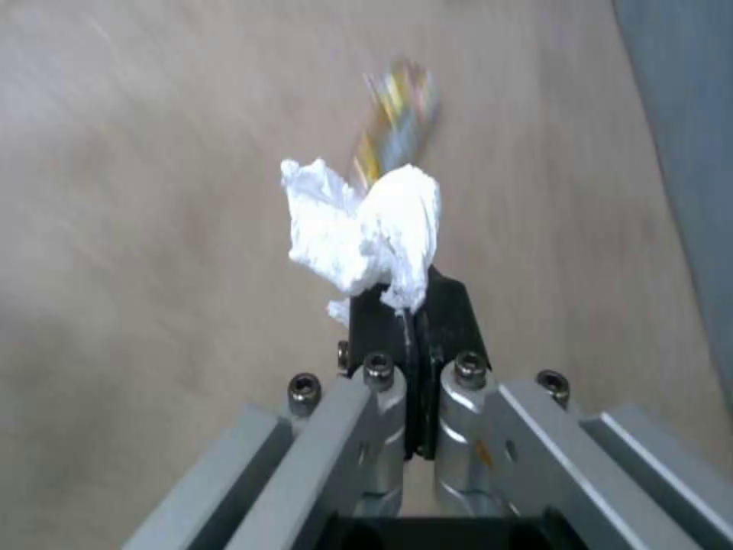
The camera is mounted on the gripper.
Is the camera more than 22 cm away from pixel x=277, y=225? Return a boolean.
true
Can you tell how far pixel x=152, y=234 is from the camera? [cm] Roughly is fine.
approx. 35 cm
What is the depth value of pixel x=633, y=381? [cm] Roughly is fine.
approx. 30 cm
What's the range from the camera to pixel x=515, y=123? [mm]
approx. 425 mm
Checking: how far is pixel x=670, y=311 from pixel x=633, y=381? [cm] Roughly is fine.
approx. 7 cm
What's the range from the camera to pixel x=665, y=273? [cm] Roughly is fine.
approx. 34 cm
